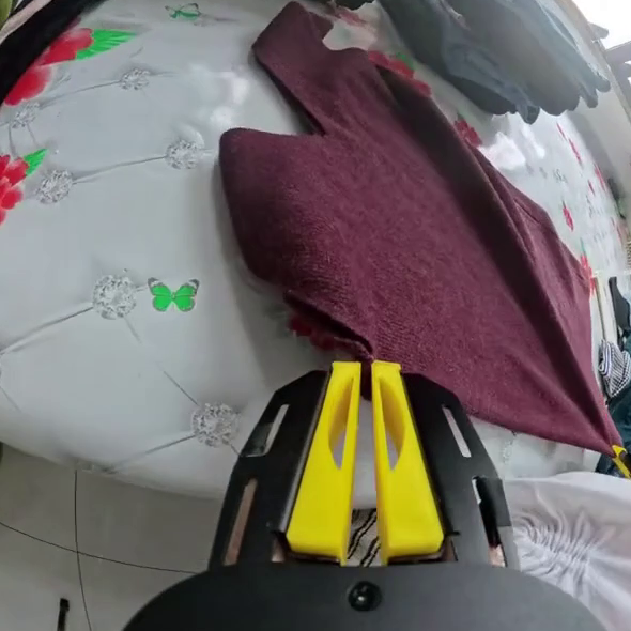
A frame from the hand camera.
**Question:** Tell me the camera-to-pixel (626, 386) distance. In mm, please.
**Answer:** About 569 millimeters.

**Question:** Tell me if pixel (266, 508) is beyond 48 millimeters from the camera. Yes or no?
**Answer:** Yes.

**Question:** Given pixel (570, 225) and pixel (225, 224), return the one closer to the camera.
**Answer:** Pixel (225, 224).

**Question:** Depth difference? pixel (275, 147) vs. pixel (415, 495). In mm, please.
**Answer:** About 182 millimeters.

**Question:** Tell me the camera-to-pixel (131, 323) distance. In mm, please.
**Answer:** About 184 millimeters.

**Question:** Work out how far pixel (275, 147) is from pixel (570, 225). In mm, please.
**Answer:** About 784 millimeters.

